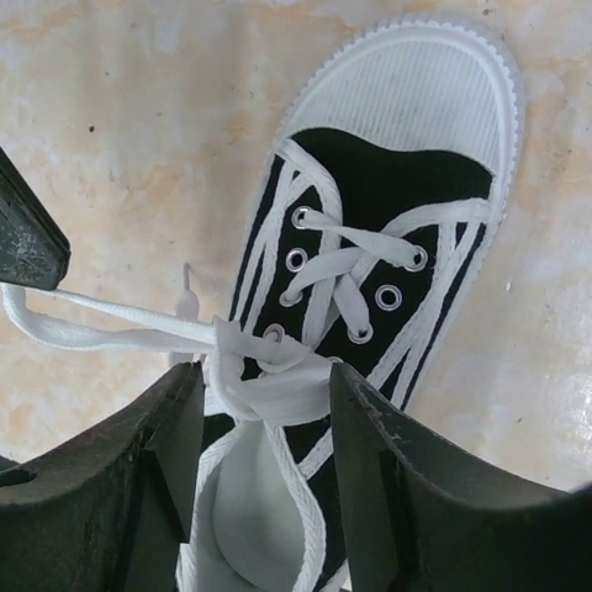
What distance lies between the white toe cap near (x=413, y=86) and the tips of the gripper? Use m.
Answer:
The white toe cap near (x=413, y=86) is located 0.107 m from the end effector's fingertips.
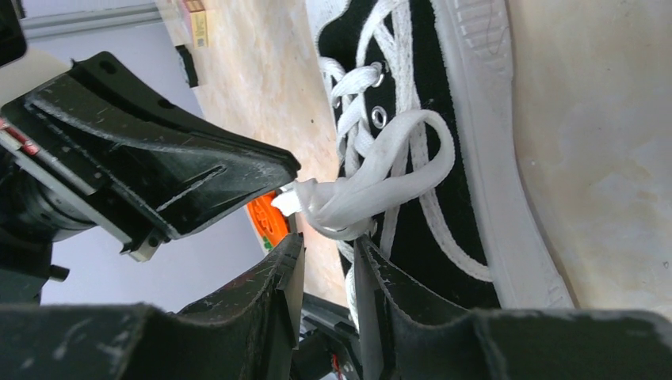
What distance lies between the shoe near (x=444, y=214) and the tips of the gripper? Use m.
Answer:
The shoe near (x=444, y=214) is located 0.053 m from the end effector's fingertips.
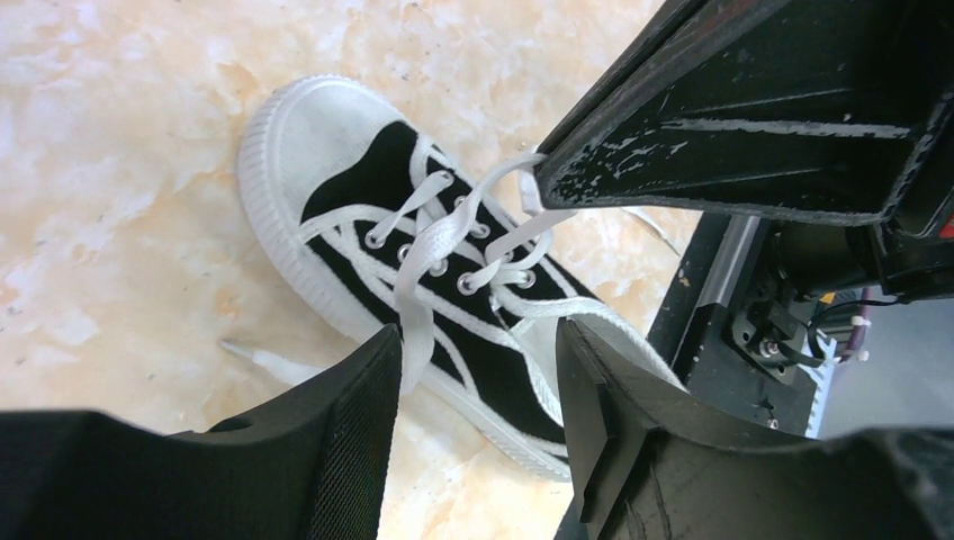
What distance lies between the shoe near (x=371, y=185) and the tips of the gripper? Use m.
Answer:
The shoe near (x=371, y=185) is located 0.100 m from the end effector's fingertips.
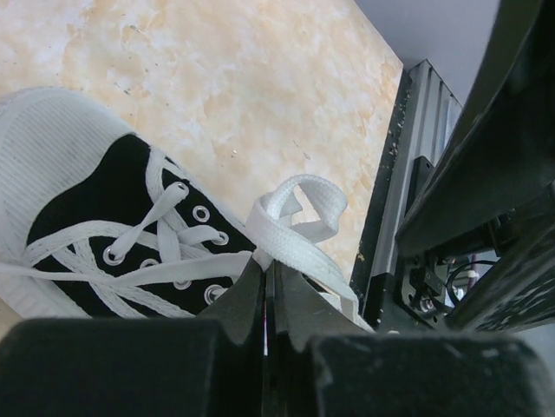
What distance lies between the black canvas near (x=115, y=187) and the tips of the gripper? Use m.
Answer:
The black canvas near (x=115, y=187) is located 0.077 m from the end effector's fingertips.
